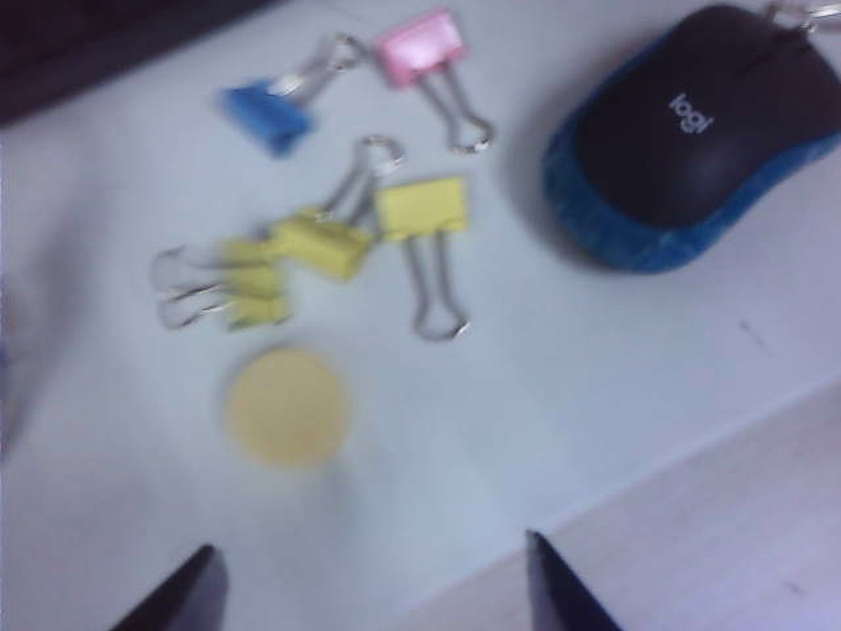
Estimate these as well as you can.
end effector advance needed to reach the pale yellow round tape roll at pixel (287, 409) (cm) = 6.7
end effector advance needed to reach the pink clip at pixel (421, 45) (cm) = 15.5
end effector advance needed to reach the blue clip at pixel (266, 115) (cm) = 13.7
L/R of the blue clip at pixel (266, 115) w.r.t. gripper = left
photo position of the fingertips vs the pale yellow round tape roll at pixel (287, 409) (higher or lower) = lower
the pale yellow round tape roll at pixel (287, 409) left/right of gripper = left
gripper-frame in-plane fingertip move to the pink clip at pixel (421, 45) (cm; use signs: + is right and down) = [0.4, -6.2]
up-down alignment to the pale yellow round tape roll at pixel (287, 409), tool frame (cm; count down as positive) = 2.3
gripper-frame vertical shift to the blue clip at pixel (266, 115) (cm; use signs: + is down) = -4.2
